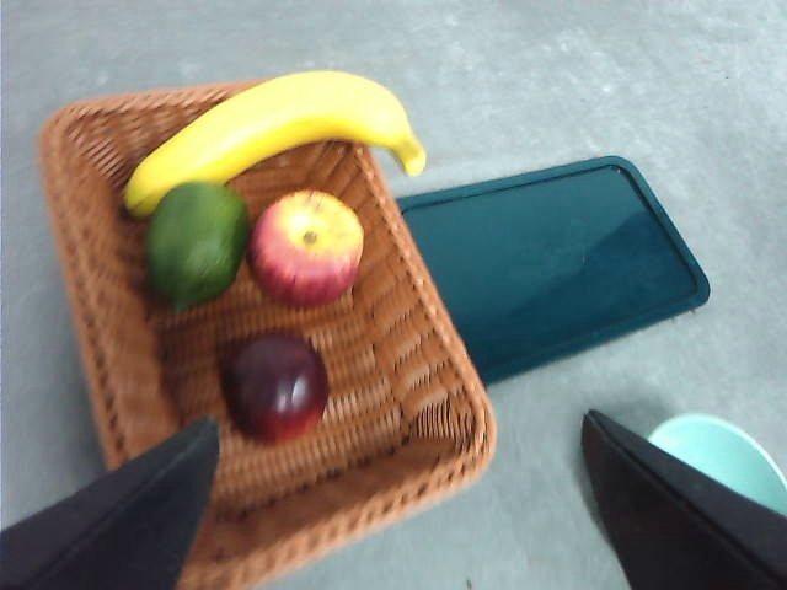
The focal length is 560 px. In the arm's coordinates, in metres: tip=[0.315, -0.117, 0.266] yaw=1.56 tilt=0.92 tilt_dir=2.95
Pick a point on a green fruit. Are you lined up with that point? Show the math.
Green fruit: pixel (194, 241)
Where the gripper would land if lowered vertically: (326, 542)
Gap right in the image ≈ -0.087 m
Gap up in the image ≈ 0.158 m
Image right, in the arm's axes = (cos(yaw), sin(yaw)) = (cos(1.56), sin(1.56)) = (0.011, 1.000)
Image up, in the arm's axes = (-sin(yaw), cos(yaw)) = (-1.000, 0.011)
Move = gap right × image right + gap up × image up = -0.087 × (0.011, 1.000) + 0.158 × (-1.000, 0.011) = (-0.159, -0.085) m
New position = tip + move = (0.315, -0.117) + (-0.159, -0.085) = (0.156, -0.202) m
Length of the move = √((-0.159)² + (-0.085)²) = 0.180 m
Lined up (within 0.02 m)? 0.180 ≥ 0.02, so no
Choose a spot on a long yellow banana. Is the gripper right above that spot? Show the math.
Long yellow banana: pixel (272, 123)
Where the gripper would land if lowered vertically: (326, 542)
Gap right in the image ≈ -0.053 m
Gap up in the image ≈ 0.242 m
Image right, in the arm's axes = (cos(yaw), sin(yaw)) = (cos(1.56), sin(1.56)) = (0.011, 1.000)
Image up, in the arm's axes = (-sin(yaw), cos(yaw)) = (-1.000, 0.011)
Move = gap right × image right + gap up × image up = -0.053 × (0.011, 1.000) + 0.242 × (-1.000, 0.011) = (-0.243, -0.050) m
New position = tip + move = (0.315, -0.117) + (-0.243, -0.050) = (0.072, -0.167) m
Length of the move = √((-0.243)² + (-0.050)²) = 0.248 m
Lined up (within 0.02 m)? 0.248 ≥ 0.02, so no
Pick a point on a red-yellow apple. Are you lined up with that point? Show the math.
Red-yellow apple: pixel (305, 246)
Where the gripper would land if lowered vertically: (326, 542)
Gap right in the image ≈ -0.024 m
Gap up in the image ≈ 0.157 m
Image right, in the arm's axes = (cos(yaw), sin(yaw)) = (cos(1.56), sin(1.56)) = (0.011, 1.000)
Image up, in the arm's axes = (-sin(yaw), cos(yaw)) = (-1.000, 0.011)
Move = gap right × image right + gap up × image up = -0.024 × (0.011, 1.000) + 0.157 × (-1.000, 0.011) = (-0.157, -0.022) m
New position = tip + move = (0.315, -0.117) + (-0.157, -0.022) = (0.158, -0.139) m
Length of the move = √((-0.157)² + (-0.022)²) = 0.159 m
Lined up (within 0.02 m)? 0.159 ≥ 0.02, so no
